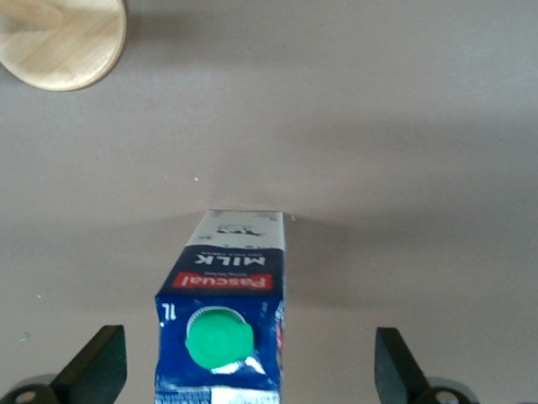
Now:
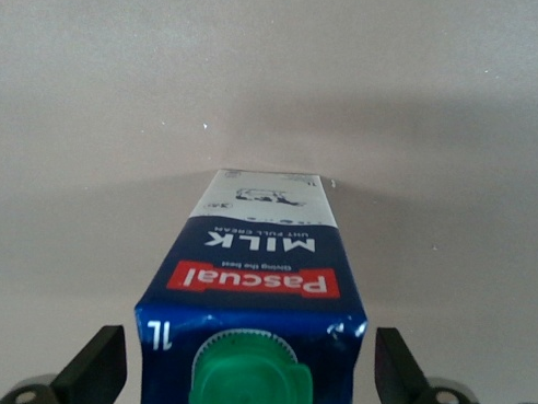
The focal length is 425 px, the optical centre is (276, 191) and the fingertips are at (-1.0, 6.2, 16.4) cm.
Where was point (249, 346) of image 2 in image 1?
[218, 316]
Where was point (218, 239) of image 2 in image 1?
[203, 259]
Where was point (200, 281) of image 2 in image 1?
[191, 283]
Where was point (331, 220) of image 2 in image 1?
[280, 245]
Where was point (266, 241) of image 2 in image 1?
[233, 259]
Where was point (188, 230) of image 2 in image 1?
[185, 254]
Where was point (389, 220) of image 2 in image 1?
[337, 243]
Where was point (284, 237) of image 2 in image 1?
[246, 256]
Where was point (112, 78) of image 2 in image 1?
[127, 147]
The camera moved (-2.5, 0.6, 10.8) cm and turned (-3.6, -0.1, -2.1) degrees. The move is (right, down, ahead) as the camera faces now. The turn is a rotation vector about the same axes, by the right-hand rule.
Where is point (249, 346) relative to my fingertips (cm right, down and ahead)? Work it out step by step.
Same point in image 1: (218, 316)
Lens distortion: small
With the camera's turn undone = (218, 316) rotated by (3.6, 0.1, 2.1) degrees = (216, 285)
Parallax in y = 285 - 346 = -61 px
Pixels from centre = 285 - 191 = 94 px
Depth = (focal length * move down - pixels from centre * move ahead) / parallax = (425 * 0.6 - 94 * 10.8) / (-61) = (255 - 1015.2) / (-61) = -760.2 / (-61) = 12.5 cm
Right of the camera = (x - centre x) * depth / focal length = (249 - 276) * 12.5 / 425 = -0.8 cm
Down from the camera = (y - centre y) * depth / focal length = (346 - 191) * 12.5 / 425 = 4.6 cm
From the fingertips = (right, down, depth) - fingertips = (-0.8, 4.6, 12.5) - (-1.0, 6.2, 16.4) = (0.2, -1.6, -3.9) cm
Would the fingertips close on that exact spot? no
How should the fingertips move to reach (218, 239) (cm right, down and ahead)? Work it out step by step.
Same point in image 1: (203, 259)
Lens distortion: small, but the point shifts too little to triangulate reliably
Estimated depth: about 18.0 cm
Right of the camera = (x - centre x) * depth / focal length = (218 - 276) * 18.0 / 425 = -2.5 cm
Down from the camera = (y - centre y) * depth / focal length = (239 - 191) * 18.0 / 425 = 2.0 cm
From the fingertips = (right, down, depth) - fingertips = (-2.5, 2.0, 18.0) - (-1.0, 6.2, 16.4) = (-1.5, -4.2, 1.6) cm
Would the fingertips close on that exact spot? no
